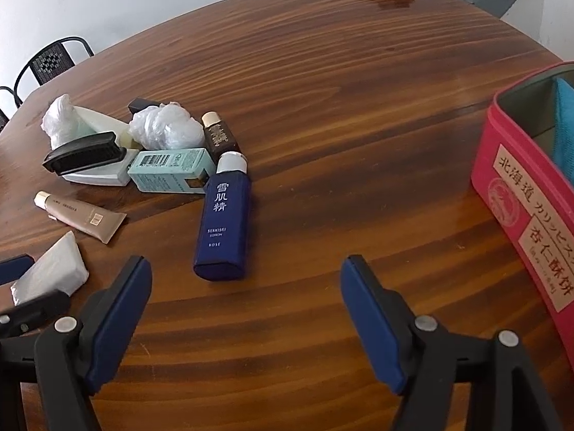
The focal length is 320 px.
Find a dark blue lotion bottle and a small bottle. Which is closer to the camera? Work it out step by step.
Dark blue lotion bottle: pixel (224, 226), depth: about 17.8 cm
Small bottle: pixel (221, 140), depth: about 23.7 cm
Comparison: 17.8 < 23.7
Closer to the camera: dark blue lotion bottle
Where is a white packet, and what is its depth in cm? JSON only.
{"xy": [58, 270], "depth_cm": 20.0}
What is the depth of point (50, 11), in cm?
155.7
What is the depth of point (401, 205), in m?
0.17
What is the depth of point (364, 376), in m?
0.12
